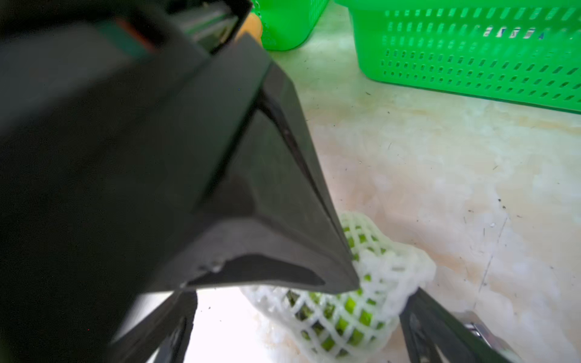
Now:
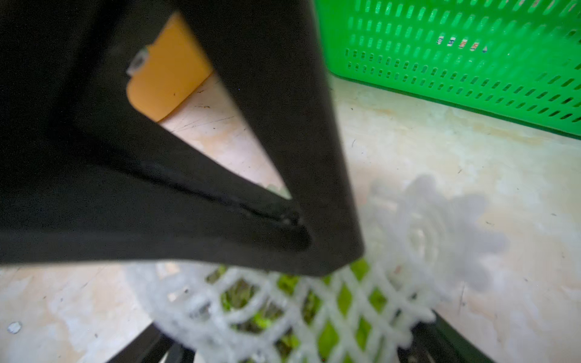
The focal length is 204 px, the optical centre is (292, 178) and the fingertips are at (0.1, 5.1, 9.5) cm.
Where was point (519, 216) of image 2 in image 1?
[554, 210]
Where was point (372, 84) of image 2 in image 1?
[409, 85]
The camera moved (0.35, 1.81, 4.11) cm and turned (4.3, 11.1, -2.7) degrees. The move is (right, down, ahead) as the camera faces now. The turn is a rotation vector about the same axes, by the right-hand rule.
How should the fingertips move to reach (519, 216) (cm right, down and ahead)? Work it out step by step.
Same point in image 1: (554, 210)
Lens distortion: small
Without the rotation = (554, 210) rotated by (-4.3, -11.1, 2.7) degrees = (470, 228)
Shift in x = 470 − 519 = -49 px
Pixels from centre = 470 − 292 = 178 px
Depth = (focal length × move right − pixels from centre × move ahead) ÷ shift = (204 × 0.35 − 178 × 4.11) ÷ (-49) = (71.4 − 731.58) ÷ (-49) = -660.18 ÷ (-49) = 13.5 cm
Right of the camera = (x − centre x) × depth ÷ focal length = (519 − 292) × 13.5 ÷ 204 = 15.0 cm
Down from the camera = (y − centre y) × depth ÷ focal length = (216 − 178) × 13.5 ÷ 204 = 2.5 cm
Offset = (right, down, depth) − fingertips = (15.0, 2.5, 13.5) − (0.1, 5.1, 9.5) = (14.9, -2.6, 4.0) cm
If I closed now, would that point be between the fingertips? no
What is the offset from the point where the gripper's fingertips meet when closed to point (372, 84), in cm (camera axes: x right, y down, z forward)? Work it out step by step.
Same point in image 1: (409, 85)
Lens distortion: small
Without the rotation = (409, 85) rotated by (-4.3, -11.1, 2.7) degrees = (362, 114)
Shift in y = 114 − 84 = 30 px
Pixels from centre = 114 − 178 = -64 px
Depth = (focal length × move down − pixels from centre × move ahead) ÷ shift = (204 × 1.81 − (-64) × 4.11) ÷ 30 = (369.24 − (-263.04)) ÷ 30 = 632.28 ÷ 30 = 21.1 cm
Right of the camera ≈ 8.3 cm
Down from the camera ≈ -9.1 cm
Offset = (right, down, depth) − fingertips = (8.3, -9.1, 21.1) − (0.1, 5.1, 9.5) = (8.2, -14.2, 11.6) cm
If I closed now, would that point be between the fingertips? no
